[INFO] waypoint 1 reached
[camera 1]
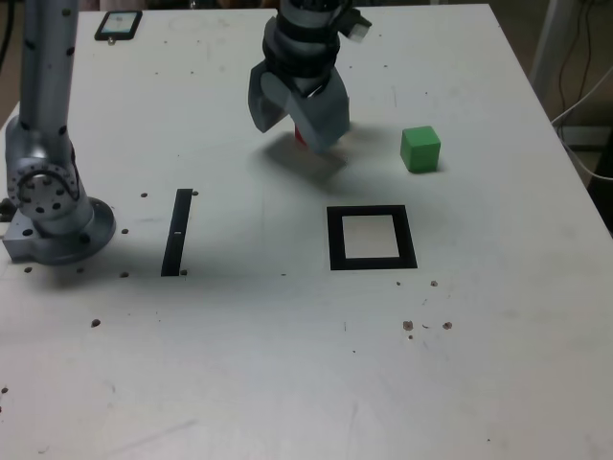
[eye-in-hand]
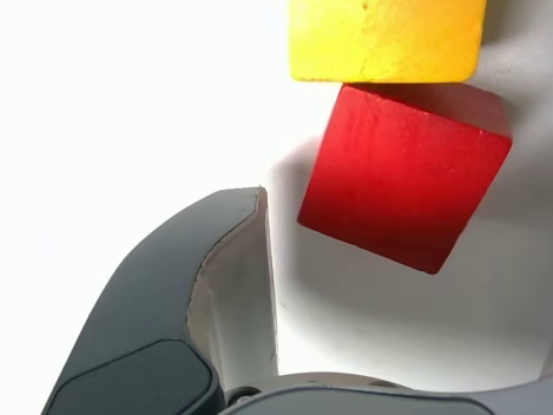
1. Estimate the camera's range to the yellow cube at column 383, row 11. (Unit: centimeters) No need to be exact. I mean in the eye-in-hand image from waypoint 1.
10cm
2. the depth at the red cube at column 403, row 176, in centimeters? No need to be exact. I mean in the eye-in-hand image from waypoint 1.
11cm
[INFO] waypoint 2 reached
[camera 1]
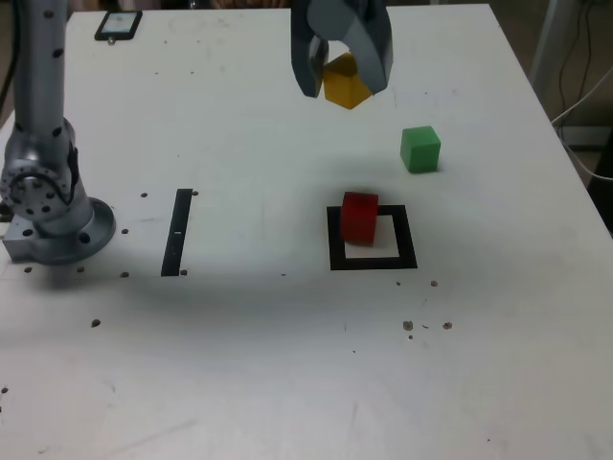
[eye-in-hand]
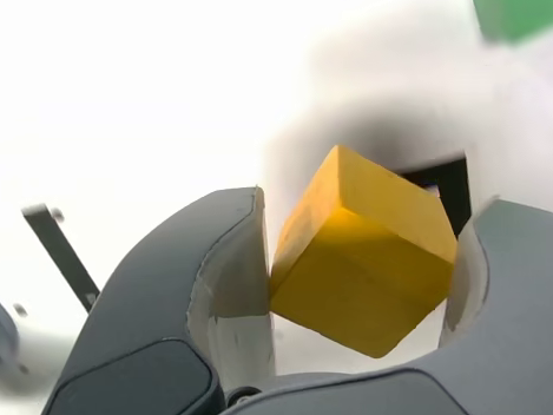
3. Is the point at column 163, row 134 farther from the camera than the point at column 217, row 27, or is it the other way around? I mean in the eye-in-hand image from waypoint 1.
the point at column 163, row 134
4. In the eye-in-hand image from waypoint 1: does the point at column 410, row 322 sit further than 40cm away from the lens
no
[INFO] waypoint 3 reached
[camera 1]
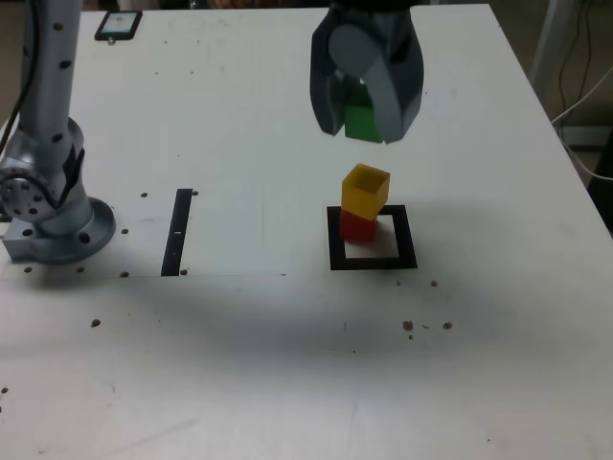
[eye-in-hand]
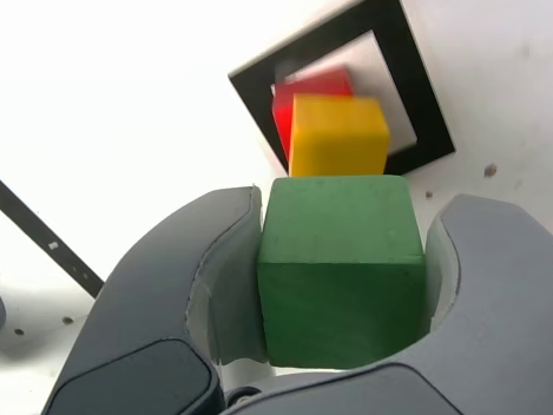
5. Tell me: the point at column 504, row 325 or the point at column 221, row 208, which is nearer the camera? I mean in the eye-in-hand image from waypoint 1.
the point at column 221, row 208
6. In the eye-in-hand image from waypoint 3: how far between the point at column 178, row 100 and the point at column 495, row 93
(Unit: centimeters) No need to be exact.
18cm
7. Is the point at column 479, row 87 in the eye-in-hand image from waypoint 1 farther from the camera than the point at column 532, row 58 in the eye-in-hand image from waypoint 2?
no
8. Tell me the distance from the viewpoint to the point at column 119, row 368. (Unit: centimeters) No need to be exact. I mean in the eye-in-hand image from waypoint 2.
7cm
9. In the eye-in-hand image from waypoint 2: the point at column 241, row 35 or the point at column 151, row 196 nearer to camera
the point at column 241, row 35
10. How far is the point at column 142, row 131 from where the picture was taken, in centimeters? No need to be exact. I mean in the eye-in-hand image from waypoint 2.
28cm
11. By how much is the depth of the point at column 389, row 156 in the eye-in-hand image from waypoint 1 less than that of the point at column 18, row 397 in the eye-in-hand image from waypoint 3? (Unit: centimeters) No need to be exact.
33cm
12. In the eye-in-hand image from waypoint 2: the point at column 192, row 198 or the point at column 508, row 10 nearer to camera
the point at column 508, row 10
